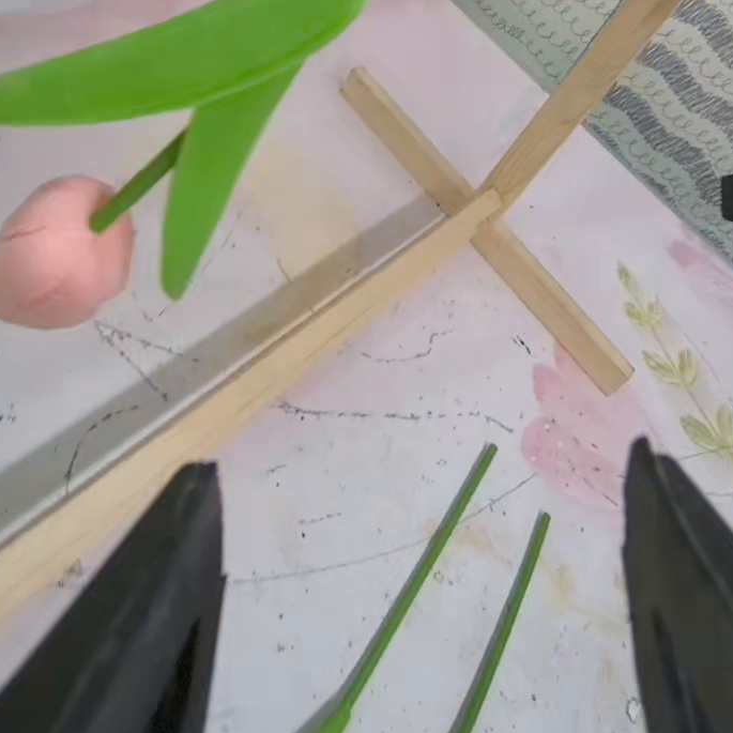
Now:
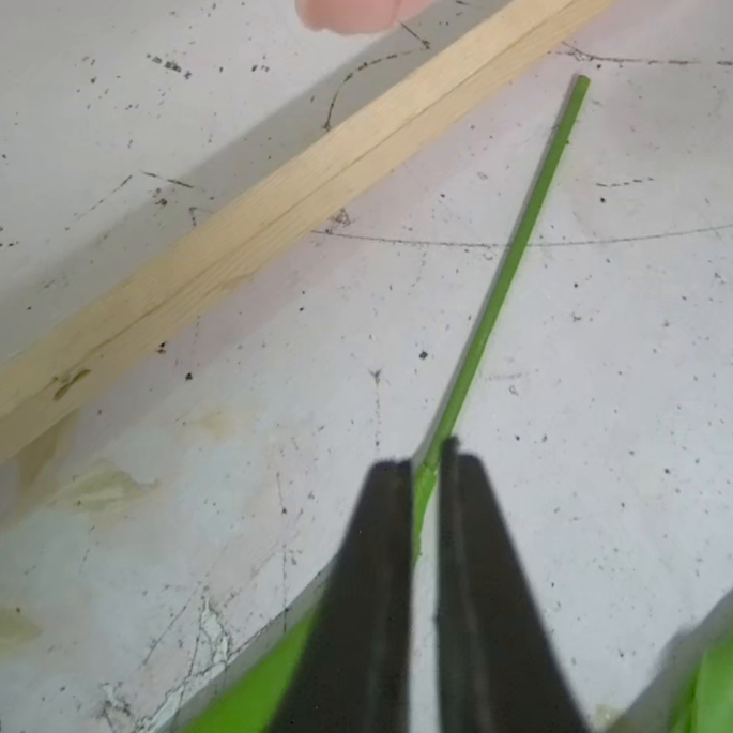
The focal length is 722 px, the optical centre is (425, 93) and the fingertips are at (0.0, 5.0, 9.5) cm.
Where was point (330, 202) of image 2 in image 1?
[75, 551]
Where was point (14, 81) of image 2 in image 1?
out of view
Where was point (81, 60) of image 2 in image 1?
out of view
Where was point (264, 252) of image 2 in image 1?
[1, 612]
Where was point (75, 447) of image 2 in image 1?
out of view
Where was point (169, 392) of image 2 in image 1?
out of view
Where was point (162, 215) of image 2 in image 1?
out of view
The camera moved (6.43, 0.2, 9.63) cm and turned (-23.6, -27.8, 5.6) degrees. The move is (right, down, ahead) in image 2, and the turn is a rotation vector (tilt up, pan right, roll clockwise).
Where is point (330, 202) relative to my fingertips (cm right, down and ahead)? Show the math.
Match in image 1: (75, 551)
Lens distortion: small
With the camera's turn undone = (75, 551) rotated by (23.6, 27.8, -5.6) degrees = (496, 190)
Disparity in x = 496 - 330 = 166 px
Pixels from centre = 496 - 425 = 71 px
Depth = (focal length * move right - pixels from centre * move ahead) / disparity = (722 * 6.43 - 71 * 9.63) / 166 = (4642.46 - 683.73) / 166 = 3958.73 / 166 = 23.8 cm
Right of the camera ≈ -3.1 cm
Down from the camera ≈ 3.4 cm
Offset = (right, down, depth) - fingertips = (-3.1, 3.4, 23.8) - (0.0, 5.0, 9.5) = (-3.1, -1.6, 14.3) cm
If I closed now, would that point be between the fingertips? no
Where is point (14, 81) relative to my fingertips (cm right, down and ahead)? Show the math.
Match in image 1: out of view, so can't triangulate
Depth ≈ 27.6 cm
Right of the camera = (x - centre x) * depth / focal length = (14 - 425) * 27.6 / 722 = -15.7 cm
Down from the camera = (y - centre y) * depth / focal length = (81 - 93) * 27.6 / 722 = -0.5 cm
Offset = (right, down, depth) - fingertips = (-15.7, -0.5, 27.6) - (0.0, 5.0, 9.5) = (-15.7, -5.5, 18.1) cm
If I closed now, would that point be between the fingertips? no
